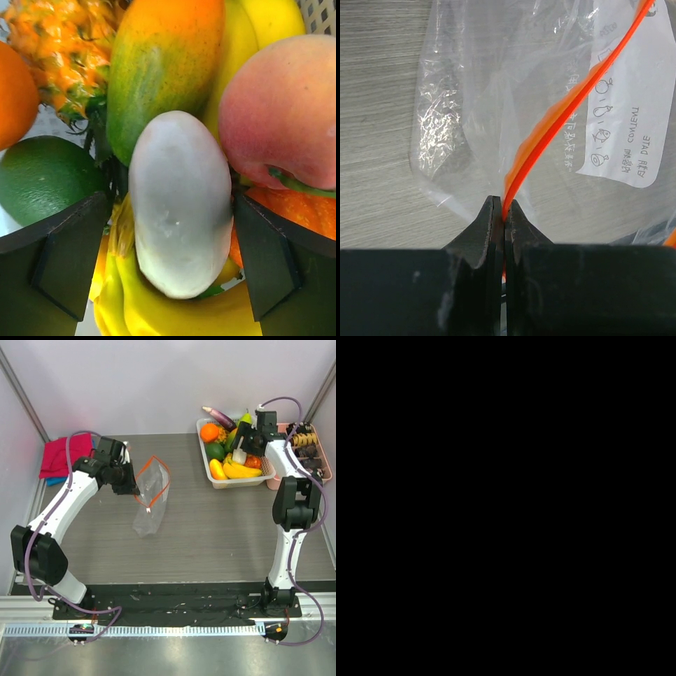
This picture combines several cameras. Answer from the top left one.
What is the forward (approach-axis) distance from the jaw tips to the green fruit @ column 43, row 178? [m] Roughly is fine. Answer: 0.02 m
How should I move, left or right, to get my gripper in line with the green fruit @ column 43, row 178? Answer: Left
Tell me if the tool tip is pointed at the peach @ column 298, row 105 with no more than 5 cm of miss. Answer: No
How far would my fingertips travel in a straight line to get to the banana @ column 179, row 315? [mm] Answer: 75 mm
